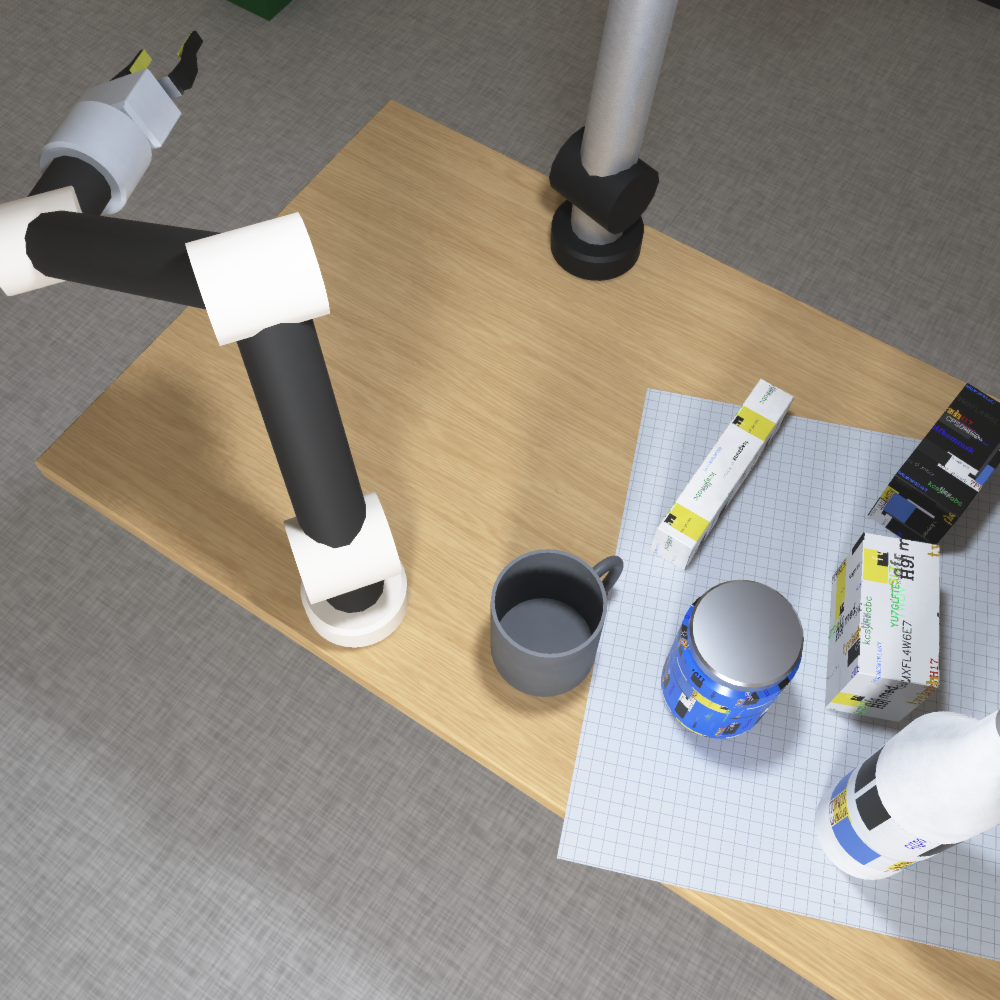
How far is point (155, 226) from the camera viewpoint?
74.1cm

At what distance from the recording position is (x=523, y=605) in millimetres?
926

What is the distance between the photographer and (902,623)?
0.83 metres

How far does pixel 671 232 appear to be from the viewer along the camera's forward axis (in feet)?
6.49

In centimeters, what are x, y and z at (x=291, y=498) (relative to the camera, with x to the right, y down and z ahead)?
(-15.1, -0.1, 79.1)

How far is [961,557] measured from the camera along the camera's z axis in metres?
0.95

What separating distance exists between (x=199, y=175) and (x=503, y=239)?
1.13m

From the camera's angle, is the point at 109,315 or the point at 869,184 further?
the point at 869,184

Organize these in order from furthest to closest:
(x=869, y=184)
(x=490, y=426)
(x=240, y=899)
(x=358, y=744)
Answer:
(x=869, y=184) → (x=358, y=744) → (x=240, y=899) → (x=490, y=426)

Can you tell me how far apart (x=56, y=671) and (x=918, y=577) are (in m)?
1.24

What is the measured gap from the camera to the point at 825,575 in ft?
3.10

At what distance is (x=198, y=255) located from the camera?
663 mm

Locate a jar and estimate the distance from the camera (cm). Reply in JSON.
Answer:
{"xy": [731, 658], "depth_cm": 77.3}

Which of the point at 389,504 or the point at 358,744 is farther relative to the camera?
the point at 358,744

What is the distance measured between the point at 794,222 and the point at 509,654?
1414mm

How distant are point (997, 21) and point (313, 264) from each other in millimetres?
2109

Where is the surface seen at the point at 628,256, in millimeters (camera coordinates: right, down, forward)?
(125, -238, 1069)

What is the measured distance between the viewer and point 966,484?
901 mm
